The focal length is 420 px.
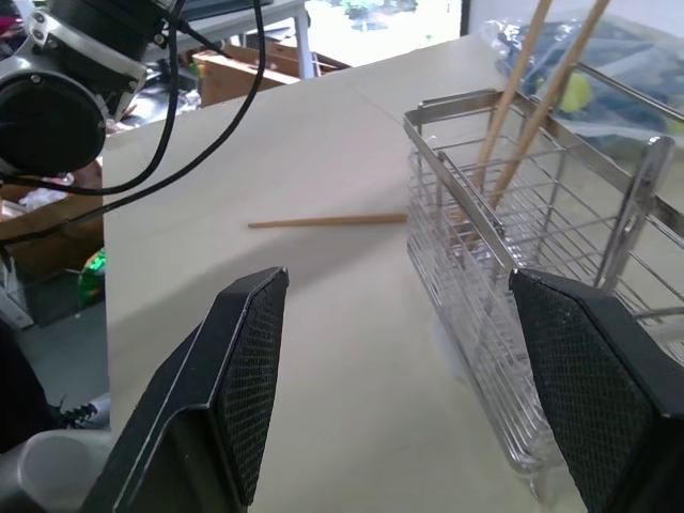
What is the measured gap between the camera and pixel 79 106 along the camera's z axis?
9.71 inches

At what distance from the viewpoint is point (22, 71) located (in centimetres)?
23.5

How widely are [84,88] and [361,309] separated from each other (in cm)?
24.6

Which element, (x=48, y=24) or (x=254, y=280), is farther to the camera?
(x=48, y=24)

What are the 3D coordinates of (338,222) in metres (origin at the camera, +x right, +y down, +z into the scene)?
(0.002, -0.035, 0.431)

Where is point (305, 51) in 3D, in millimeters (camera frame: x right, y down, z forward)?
(-100, -661, 1350)

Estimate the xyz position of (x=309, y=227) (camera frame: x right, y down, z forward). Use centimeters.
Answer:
(-2.7, -3.0, 43.2)

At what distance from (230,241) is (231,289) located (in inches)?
14.12

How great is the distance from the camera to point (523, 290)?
3.75 inches

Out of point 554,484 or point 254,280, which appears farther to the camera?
point 554,484

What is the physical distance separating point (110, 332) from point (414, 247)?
270 mm

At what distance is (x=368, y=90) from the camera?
654 millimetres

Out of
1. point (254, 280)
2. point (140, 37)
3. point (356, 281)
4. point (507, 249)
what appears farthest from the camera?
point (356, 281)

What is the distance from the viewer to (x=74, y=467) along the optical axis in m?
0.41

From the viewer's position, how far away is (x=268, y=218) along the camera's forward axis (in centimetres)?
45.0

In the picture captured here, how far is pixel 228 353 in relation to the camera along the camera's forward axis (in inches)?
2.52

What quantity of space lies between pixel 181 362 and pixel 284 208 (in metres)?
0.40

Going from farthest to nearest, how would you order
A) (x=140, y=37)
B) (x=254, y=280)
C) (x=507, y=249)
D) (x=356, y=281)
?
(x=356, y=281) → (x=140, y=37) → (x=507, y=249) → (x=254, y=280)

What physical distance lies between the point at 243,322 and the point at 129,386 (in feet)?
0.99

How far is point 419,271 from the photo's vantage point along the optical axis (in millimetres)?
362

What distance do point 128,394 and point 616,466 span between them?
1.081 feet

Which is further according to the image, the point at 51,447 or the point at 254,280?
the point at 51,447

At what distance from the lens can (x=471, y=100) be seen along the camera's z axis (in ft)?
0.90
